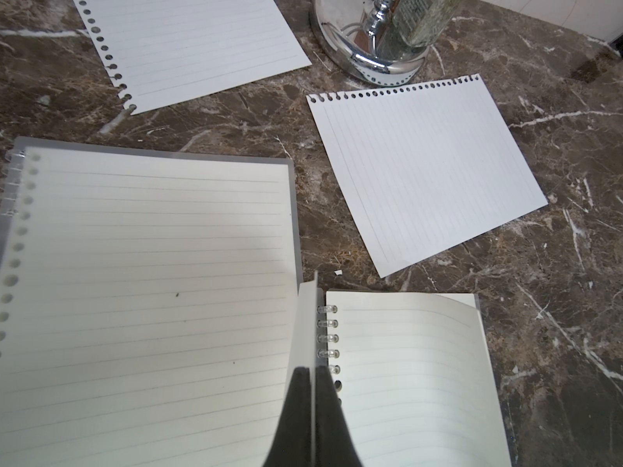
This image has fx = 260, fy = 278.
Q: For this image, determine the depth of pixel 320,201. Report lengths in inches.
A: ~9.1 inches
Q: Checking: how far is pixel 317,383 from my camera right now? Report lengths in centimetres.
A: ~8.4 centimetres
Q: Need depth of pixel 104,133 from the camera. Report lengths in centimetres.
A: ~19.6 centimetres
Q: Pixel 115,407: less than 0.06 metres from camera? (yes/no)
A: No
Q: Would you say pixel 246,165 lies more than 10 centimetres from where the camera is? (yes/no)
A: Yes
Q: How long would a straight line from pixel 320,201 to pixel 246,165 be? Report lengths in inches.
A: ~2.7 inches
